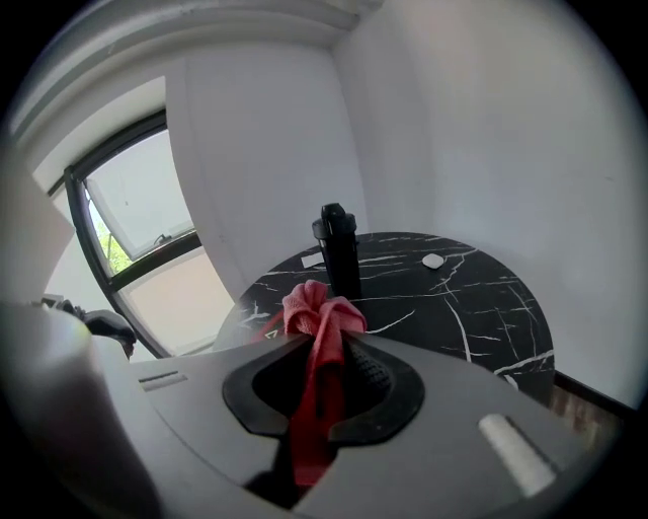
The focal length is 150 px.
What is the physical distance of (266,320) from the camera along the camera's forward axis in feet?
1.111

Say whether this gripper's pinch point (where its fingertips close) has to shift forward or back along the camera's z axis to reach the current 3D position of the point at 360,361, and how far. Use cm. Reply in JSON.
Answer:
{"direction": "back", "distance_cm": 3.3}

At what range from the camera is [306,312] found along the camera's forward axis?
0.105 meters

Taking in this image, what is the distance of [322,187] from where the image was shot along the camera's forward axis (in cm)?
87.5

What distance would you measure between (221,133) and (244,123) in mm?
124

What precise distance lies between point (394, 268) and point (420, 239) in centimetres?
22.4

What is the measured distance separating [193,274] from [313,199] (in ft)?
3.183

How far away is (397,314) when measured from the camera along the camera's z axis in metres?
0.274

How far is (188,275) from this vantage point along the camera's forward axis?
0.862 m

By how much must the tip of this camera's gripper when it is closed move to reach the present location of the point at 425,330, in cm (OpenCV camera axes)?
(18.2, 7.9, 11.7)

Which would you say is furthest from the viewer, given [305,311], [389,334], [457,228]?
[457,228]

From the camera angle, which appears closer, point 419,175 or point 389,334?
point 389,334

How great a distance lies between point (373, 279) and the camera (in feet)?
1.286

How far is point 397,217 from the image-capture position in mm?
883

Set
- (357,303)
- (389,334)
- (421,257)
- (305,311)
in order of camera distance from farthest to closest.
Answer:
(421,257) → (357,303) → (389,334) → (305,311)

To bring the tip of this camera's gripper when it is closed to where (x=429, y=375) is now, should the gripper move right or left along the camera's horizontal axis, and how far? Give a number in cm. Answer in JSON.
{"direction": "right", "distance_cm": 4.6}

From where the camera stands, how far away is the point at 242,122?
0.546 meters

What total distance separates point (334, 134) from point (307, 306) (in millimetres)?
1066

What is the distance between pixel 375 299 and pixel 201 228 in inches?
30.24

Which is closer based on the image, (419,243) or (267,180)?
(419,243)

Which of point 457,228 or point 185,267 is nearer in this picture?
point 457,228

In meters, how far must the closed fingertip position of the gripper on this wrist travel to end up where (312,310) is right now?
0.013

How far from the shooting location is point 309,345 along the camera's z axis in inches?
3.56

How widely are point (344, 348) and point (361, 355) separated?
0.020m

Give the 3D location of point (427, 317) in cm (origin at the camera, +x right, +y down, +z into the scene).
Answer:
(19.3, 11.7, 24.6)

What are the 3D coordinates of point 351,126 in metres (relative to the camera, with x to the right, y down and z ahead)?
(0.175, -0.859, 0.830)

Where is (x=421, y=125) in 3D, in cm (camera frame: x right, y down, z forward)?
(43.6, -59.2, 49.8)
